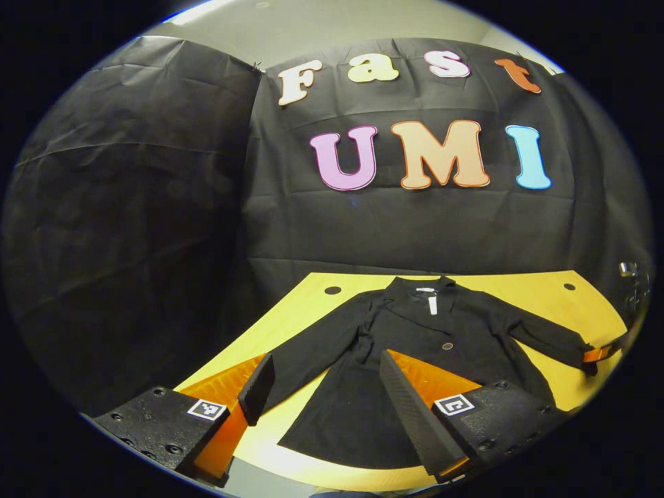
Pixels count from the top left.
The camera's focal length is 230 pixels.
Question: Check which of the surface at (337, 135) and the surface at (278, 376) is farther from the camera. Tell me briefly.
Answer: The surface at (337, 135) lies farther out.

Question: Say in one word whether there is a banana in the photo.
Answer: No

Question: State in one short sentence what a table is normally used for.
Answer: A table is used for holding things at a convenient height.

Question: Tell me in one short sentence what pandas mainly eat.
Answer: Pandas mainly eat bamboo.

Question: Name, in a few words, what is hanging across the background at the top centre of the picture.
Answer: Colourful letters on black fabric

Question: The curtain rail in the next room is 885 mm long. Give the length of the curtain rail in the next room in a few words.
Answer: 885 mm

